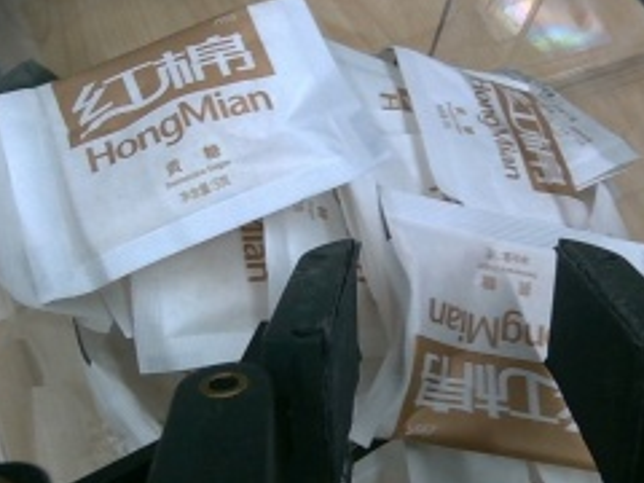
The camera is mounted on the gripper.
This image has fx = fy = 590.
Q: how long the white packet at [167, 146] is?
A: Roughly 0.067 metres.
